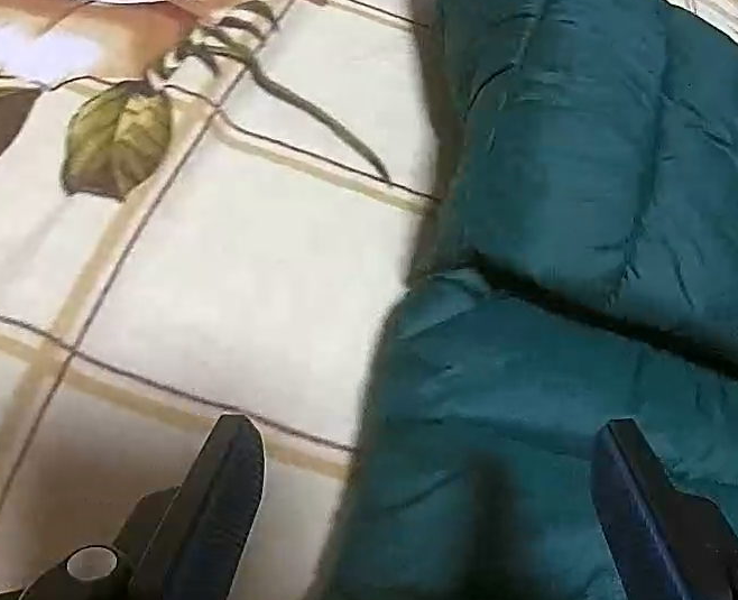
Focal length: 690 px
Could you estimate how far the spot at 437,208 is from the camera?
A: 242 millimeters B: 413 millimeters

A

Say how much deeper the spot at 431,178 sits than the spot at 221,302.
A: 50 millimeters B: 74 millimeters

A

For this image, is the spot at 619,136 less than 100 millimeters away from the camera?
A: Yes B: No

B

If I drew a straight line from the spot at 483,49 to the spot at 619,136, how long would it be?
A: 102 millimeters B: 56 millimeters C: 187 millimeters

B

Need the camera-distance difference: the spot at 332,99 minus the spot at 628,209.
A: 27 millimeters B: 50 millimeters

B

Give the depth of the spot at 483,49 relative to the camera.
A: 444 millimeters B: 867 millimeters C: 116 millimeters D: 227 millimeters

D

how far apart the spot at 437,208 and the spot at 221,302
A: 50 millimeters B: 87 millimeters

B

